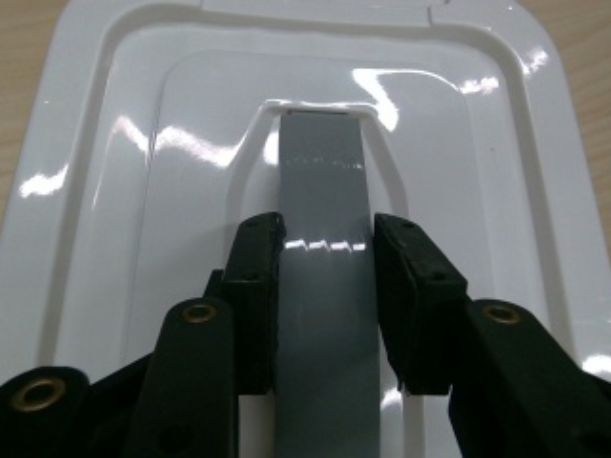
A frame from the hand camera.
The estimated distance from the grey handle strip at (321, 182) to the lid at (117, 210) is 0.082 meters.
Going straight from the spot at pixel (195, 147) to the spot at pixel (327, 201) covers 0.072 meters.
The z-distance from the camera to the grey handle strip at (321, 182) is 0.126 meters.
Measured from the camera, the lid at (117, 210) is 0.155 meters away.
